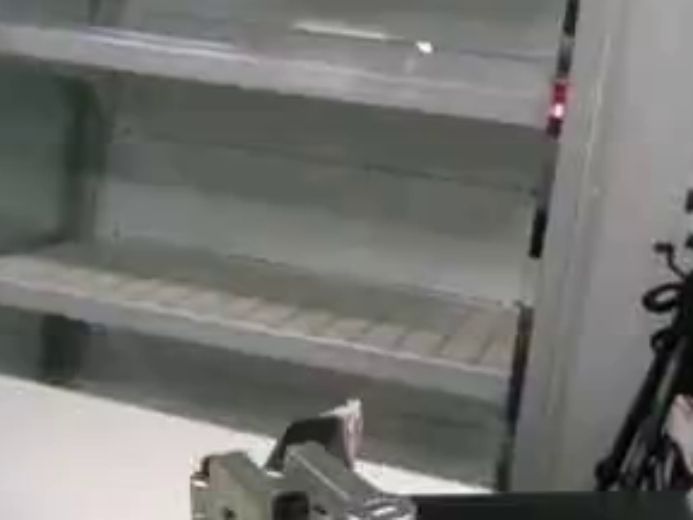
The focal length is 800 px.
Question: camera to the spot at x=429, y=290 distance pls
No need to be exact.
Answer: 5ft

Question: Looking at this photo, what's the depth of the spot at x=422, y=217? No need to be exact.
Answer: 5ft

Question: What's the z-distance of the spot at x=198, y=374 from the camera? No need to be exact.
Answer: 5ft

